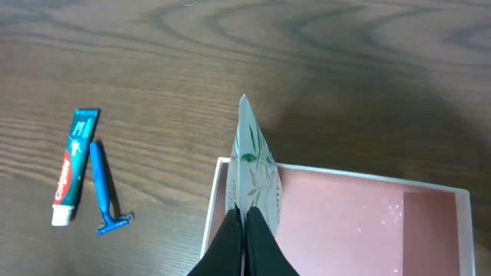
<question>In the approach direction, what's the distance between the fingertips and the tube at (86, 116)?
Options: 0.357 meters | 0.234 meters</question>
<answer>0.234 meters</answer>
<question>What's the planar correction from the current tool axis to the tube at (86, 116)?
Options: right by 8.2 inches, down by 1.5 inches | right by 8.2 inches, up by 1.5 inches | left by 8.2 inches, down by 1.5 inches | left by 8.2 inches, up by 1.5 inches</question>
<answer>left by 8.2 inches, down by 1.5 inches</answer>
